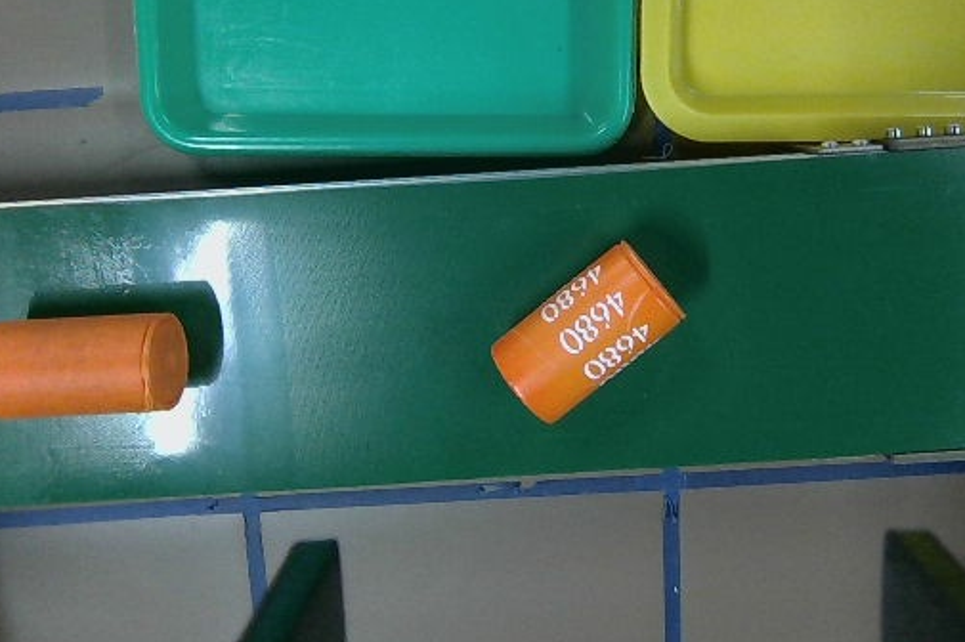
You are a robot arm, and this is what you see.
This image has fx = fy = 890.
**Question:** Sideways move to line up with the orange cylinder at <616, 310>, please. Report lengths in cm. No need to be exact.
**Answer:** Right: 2 centimetres

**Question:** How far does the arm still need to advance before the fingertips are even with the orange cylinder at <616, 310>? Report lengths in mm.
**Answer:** 240 millimetres

